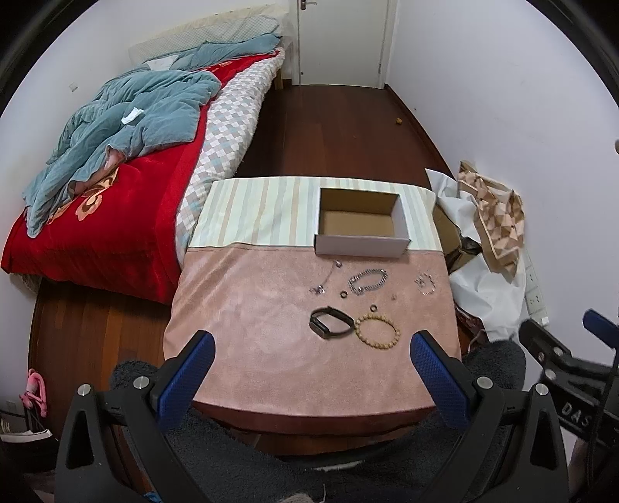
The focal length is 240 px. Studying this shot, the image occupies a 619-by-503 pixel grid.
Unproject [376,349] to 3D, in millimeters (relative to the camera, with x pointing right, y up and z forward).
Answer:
(112, -150, 380)

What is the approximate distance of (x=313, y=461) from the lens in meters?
0.306

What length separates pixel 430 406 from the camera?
0.325 metres

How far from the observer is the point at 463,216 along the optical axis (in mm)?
804

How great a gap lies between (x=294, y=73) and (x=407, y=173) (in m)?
1.565

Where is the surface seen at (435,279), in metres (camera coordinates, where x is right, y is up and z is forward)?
(0.256, -0.036, 0.442)

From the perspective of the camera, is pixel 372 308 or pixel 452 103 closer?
pixel 372 308

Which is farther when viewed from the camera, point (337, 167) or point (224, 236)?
point (337, 167)

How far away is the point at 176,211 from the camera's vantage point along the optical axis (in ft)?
1.535

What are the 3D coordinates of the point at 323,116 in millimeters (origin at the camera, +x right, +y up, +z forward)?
(91, 1072, 1509)

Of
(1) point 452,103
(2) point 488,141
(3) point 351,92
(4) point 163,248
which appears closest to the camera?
(4) point 163,248

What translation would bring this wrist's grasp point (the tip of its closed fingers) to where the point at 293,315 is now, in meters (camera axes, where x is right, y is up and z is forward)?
(-0.031, -0.058, 0.279)

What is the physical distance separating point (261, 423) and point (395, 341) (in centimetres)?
26.9

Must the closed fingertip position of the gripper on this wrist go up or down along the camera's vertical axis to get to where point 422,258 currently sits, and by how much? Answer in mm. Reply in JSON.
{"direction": "up", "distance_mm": 43}

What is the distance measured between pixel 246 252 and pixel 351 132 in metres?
1.324

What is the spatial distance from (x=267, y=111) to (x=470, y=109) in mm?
1426

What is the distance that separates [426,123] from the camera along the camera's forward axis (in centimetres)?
129.9

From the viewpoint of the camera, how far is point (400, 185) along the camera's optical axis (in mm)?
567

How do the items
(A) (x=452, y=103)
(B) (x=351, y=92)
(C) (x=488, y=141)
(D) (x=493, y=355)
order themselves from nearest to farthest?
(D) (x=493, y=355), (C) (x=488, y=141), (A) (x=452, y=103), (B) (x=351, y=92)

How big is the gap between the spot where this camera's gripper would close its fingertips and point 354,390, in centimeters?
28.9

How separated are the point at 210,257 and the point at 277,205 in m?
0.186

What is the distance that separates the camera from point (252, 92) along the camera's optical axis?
857mm

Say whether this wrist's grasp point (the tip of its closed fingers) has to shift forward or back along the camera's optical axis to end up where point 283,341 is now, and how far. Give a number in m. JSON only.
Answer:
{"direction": "forward", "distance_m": 0.257}

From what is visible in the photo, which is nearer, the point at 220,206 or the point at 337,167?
the point at 220,206

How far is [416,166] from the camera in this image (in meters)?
1.261

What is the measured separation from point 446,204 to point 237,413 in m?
0.972

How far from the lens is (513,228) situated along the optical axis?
24.89 inches
